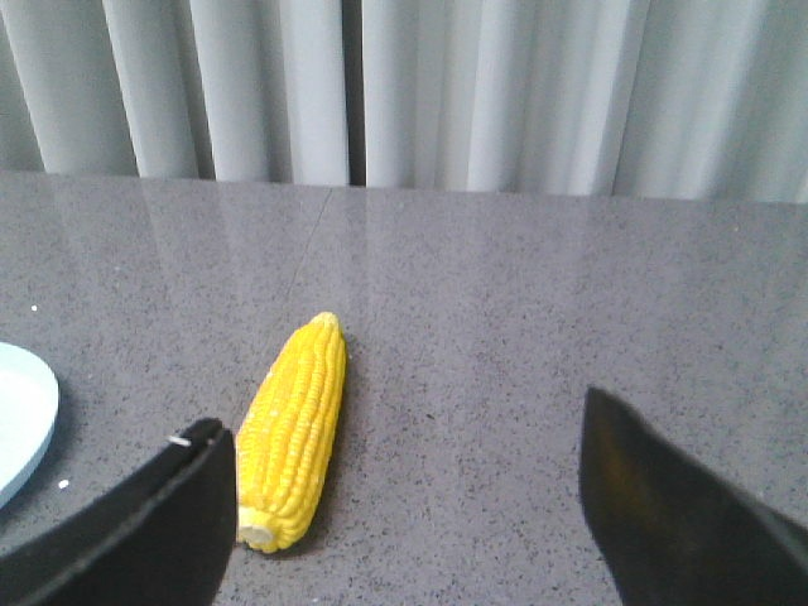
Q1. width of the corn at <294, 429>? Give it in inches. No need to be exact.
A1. 2 in

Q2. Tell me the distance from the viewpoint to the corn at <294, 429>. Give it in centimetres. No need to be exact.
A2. 33 cm

